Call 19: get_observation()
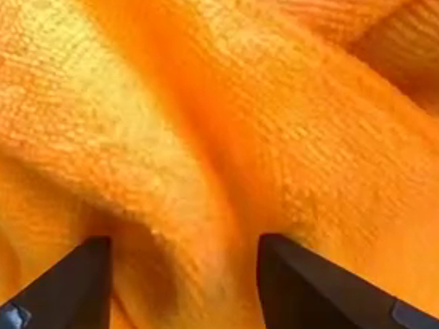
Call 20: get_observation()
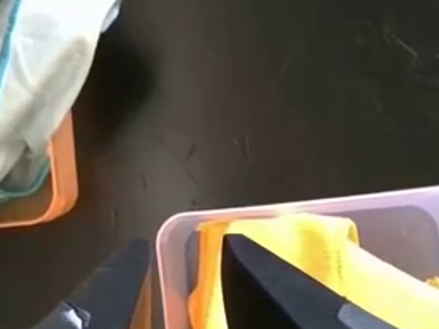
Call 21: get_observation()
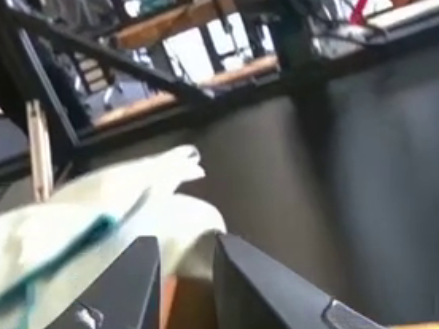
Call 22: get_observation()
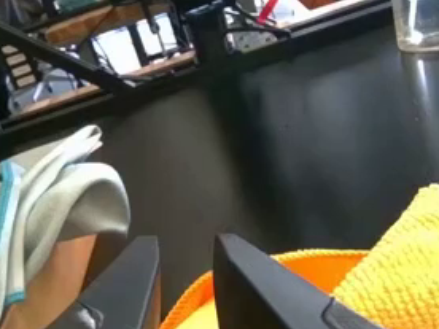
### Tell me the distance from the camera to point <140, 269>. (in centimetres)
8.4

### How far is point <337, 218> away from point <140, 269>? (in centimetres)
31.4

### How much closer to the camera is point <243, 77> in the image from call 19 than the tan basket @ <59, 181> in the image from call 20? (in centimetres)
23.0

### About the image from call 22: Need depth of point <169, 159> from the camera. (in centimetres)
55.1

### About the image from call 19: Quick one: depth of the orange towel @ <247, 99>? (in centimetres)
10.5

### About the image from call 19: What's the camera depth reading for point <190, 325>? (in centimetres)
10.9

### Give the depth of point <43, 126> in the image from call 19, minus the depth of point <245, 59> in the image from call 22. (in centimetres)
-63.4

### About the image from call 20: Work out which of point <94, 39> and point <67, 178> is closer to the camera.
point <94, 39>

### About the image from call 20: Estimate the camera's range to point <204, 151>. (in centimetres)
38.6

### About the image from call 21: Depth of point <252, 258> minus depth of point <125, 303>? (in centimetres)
2.1

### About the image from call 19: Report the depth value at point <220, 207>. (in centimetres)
11.0

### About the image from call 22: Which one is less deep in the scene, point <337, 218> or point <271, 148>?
point <337, 218>

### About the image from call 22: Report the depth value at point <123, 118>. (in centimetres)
71.3

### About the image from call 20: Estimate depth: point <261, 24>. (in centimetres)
39.6

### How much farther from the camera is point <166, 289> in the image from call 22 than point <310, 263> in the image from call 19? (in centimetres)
26.7

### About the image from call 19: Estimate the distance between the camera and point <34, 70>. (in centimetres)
10.1

